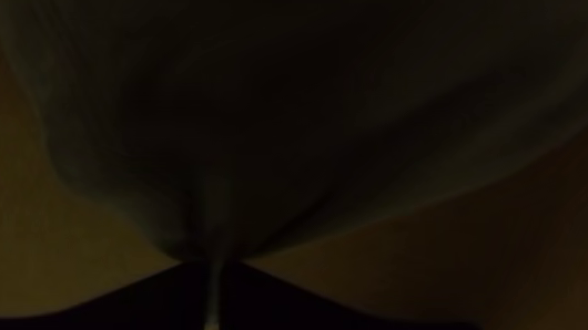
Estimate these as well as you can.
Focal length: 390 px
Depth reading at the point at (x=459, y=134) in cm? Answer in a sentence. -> The depth is 10.8 centimeters.
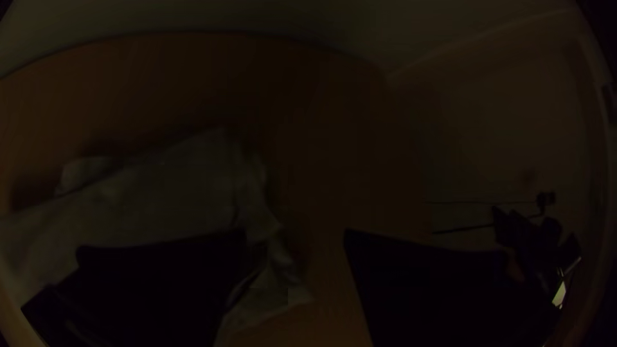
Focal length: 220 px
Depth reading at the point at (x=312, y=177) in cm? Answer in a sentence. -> The depth is 31.2 centimeters.
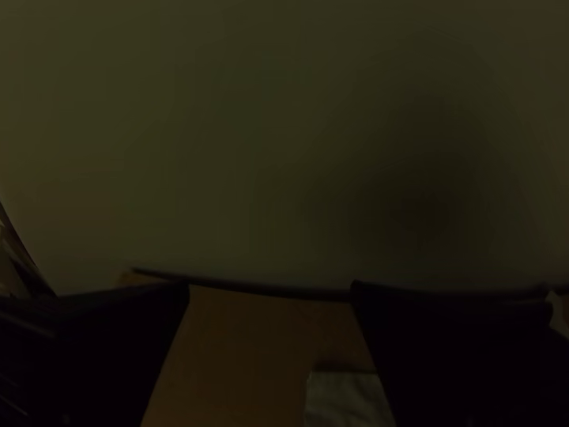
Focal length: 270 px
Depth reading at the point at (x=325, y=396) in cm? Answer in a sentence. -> The depth is 25.6 centimeters.
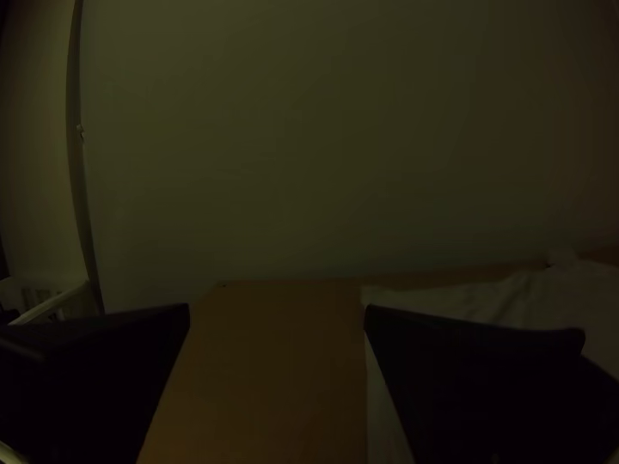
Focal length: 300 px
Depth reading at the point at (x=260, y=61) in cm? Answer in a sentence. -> The depth is 51.3 centimeters.
